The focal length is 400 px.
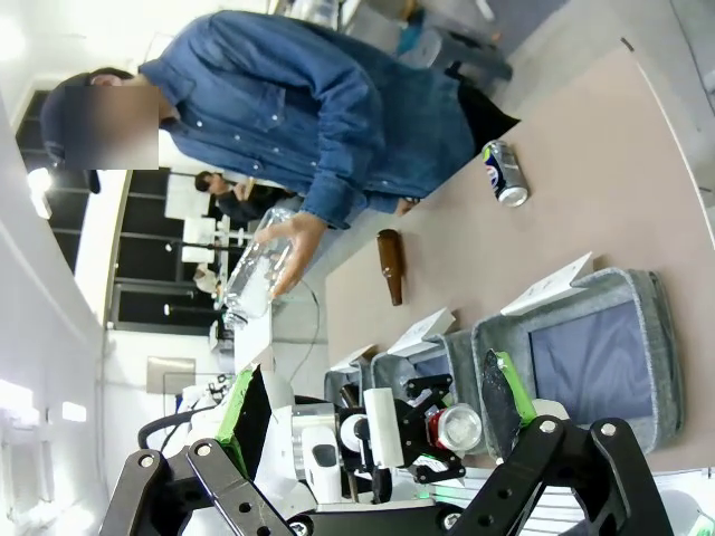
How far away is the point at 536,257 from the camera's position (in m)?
0.622

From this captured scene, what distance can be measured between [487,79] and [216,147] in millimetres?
1646

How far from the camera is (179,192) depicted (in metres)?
6.383

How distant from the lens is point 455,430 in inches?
16.30

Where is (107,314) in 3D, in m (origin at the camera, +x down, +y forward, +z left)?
(0.583, 5.283, 3.712)

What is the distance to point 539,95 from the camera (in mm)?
1600

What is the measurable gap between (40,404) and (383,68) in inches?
133.08

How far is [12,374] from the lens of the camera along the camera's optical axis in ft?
6.421

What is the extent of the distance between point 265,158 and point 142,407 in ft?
18.101

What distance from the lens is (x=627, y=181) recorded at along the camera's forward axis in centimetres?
46.9

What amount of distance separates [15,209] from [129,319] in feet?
12.901

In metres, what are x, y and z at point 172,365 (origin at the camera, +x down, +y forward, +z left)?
(1.356, 5.594, 2.761)

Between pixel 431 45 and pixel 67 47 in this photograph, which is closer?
pixel 431 45

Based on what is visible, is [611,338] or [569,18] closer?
[611,338]

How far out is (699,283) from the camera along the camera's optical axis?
0.366m

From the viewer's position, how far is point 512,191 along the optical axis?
24.72 inches

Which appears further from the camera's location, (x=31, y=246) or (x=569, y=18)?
(x=31, y=246)

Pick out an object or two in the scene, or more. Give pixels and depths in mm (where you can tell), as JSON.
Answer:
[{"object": "clear plastic bottle", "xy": [263, 269]}, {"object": "desk", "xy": [626, 146], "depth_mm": 467}]
